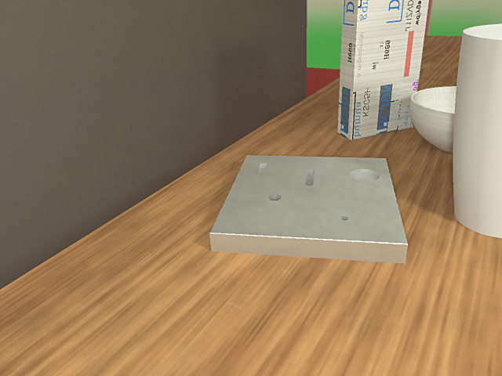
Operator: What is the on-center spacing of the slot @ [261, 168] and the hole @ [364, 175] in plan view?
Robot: approximately 10.6 centimeters
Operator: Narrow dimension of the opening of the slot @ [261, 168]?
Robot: approximately 0.8 centimeters
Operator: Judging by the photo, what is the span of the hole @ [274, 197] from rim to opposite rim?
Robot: approximately 1.3 centimeters
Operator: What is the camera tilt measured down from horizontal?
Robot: approximately 27 degrees
